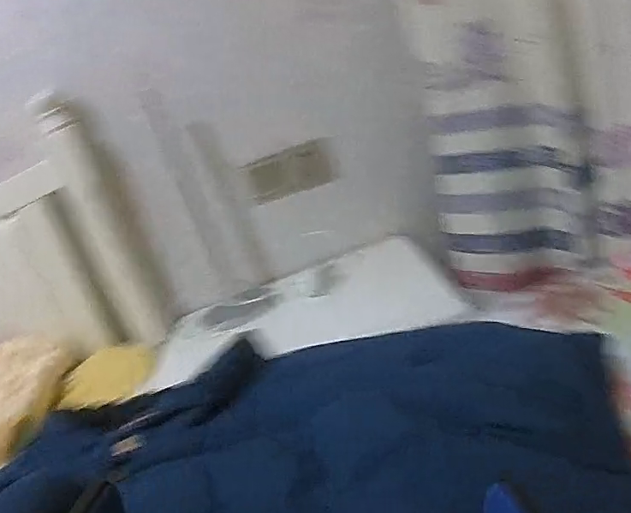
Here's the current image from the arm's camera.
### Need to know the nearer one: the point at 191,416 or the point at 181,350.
The point at 191,416.

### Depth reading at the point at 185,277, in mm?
1101 mm.

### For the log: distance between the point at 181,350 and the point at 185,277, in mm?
219 mm.

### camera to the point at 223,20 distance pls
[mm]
971 mm.

